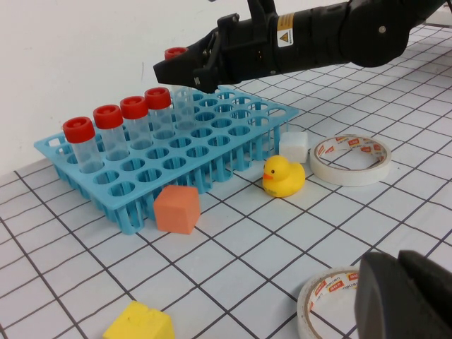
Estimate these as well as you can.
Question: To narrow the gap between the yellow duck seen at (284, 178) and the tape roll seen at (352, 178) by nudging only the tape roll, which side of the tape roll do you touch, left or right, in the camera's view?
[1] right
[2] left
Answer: 1

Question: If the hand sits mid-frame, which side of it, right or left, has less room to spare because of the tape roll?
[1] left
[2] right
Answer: 2

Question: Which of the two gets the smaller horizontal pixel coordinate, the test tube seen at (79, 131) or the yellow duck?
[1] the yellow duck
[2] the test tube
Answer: 2

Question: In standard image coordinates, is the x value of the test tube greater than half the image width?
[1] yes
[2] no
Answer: 2

